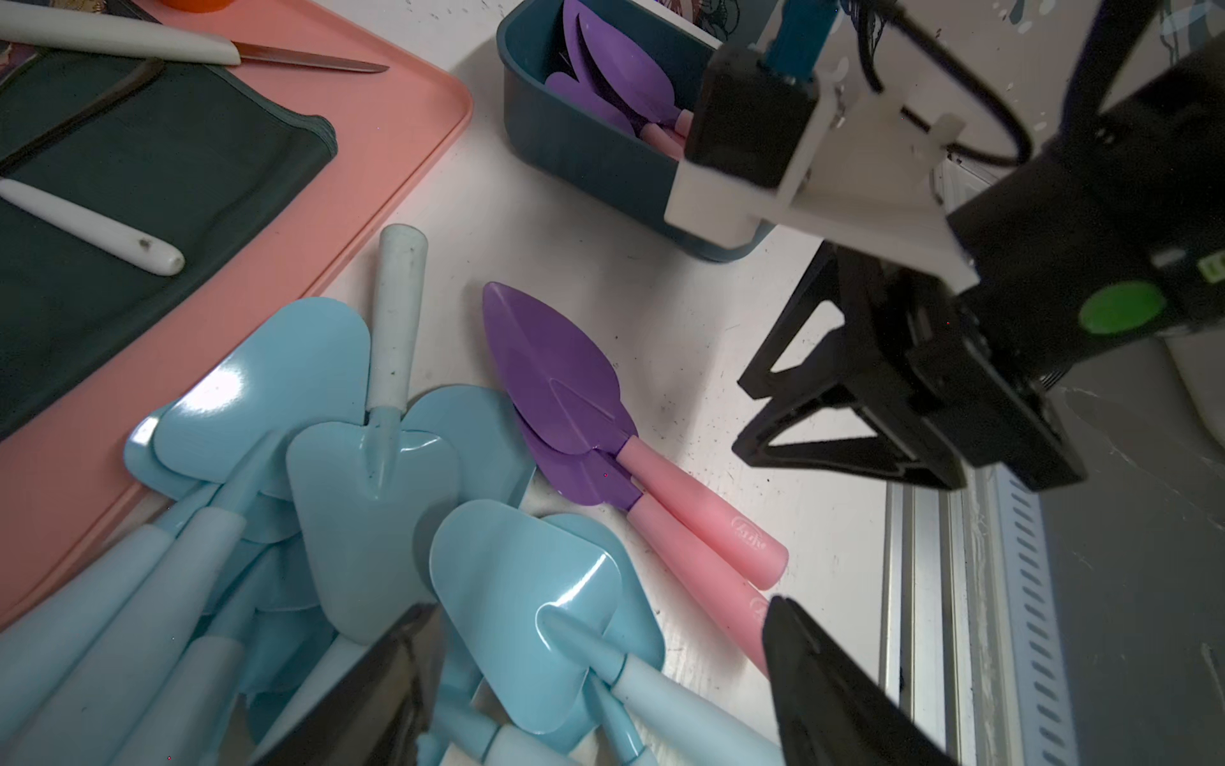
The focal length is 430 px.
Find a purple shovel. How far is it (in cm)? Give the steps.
Location: (559, 378)
Opposite edges: (483, 300), (728, 563)
Size in the image = √((728 - 483)² + (563 - 300)²) = 359 px
Real size ≈ 18.3 cm
Depth = focal length × real size / size in the image = 430 × 18.3 / 359 = 21.9 cm
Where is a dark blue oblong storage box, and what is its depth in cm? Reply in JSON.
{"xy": [568, 142], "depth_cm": 29.9}
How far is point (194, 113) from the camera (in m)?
0.262
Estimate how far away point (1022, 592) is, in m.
0.290
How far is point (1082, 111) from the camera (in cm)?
10.6
